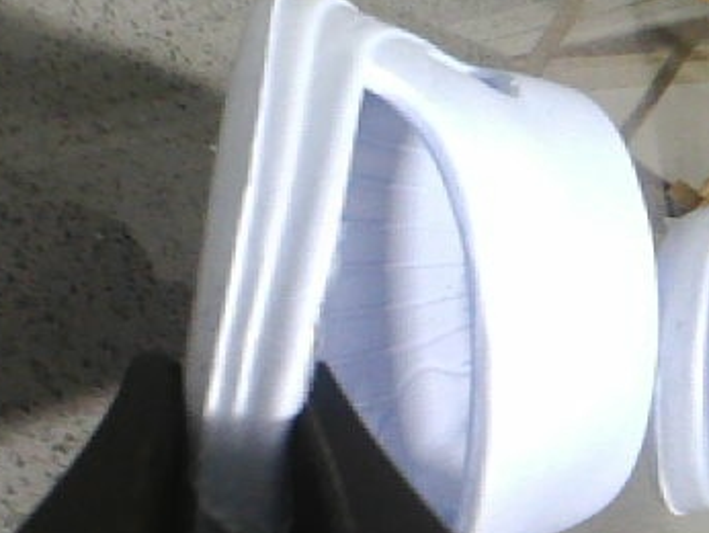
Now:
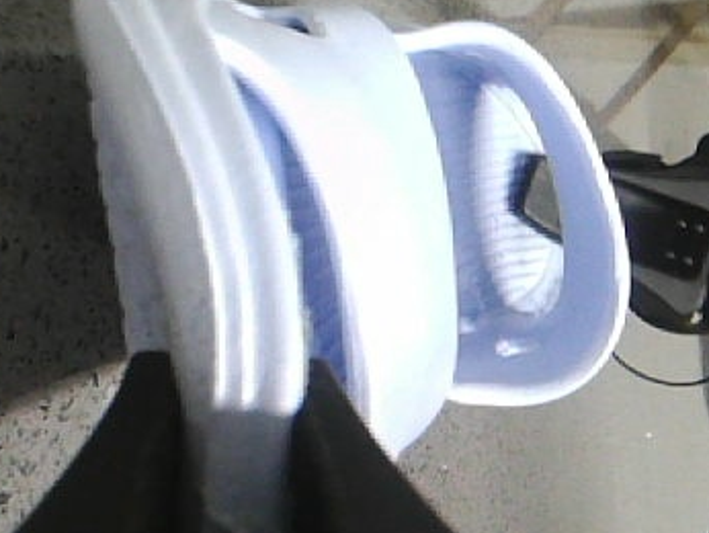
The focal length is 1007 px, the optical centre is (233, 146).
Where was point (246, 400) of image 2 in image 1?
moved
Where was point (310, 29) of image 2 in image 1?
moved
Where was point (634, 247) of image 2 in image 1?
hidden
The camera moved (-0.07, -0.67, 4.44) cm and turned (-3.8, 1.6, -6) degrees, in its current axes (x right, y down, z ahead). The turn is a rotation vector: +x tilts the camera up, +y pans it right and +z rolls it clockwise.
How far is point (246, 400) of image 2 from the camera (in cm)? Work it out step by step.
Same point in image 1: it moved, so can't triangulate
Depth by eye ≈ 9.6 cm
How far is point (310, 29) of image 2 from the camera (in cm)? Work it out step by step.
Same point in image 1: it moved, so can't triangulate
Depth by eye ≈ 18.8 cm
